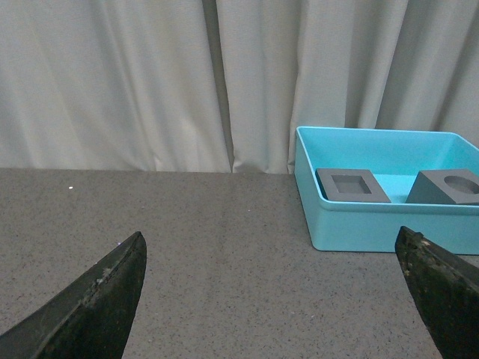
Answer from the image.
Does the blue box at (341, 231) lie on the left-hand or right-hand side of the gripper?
Right.
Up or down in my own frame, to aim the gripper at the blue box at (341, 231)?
Down.
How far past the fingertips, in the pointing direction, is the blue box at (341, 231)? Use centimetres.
About 25.2 centimetres.
